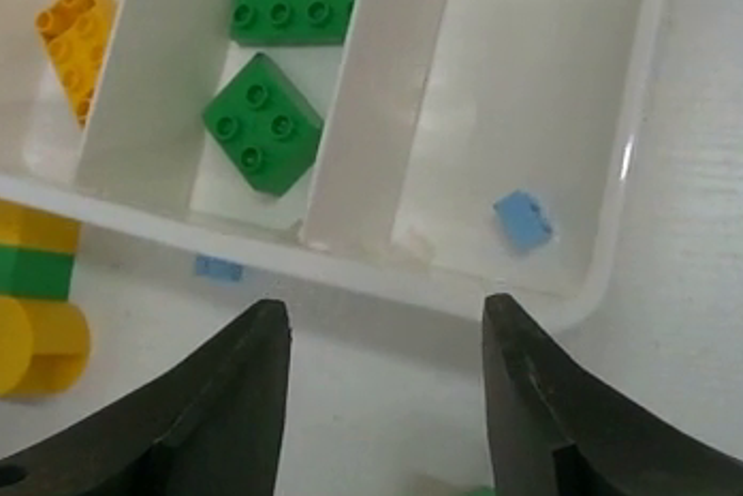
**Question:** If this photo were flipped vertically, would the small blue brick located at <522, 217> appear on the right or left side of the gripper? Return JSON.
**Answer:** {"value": "right"}

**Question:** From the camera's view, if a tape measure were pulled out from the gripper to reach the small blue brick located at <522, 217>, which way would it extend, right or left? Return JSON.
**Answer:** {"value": "right"}

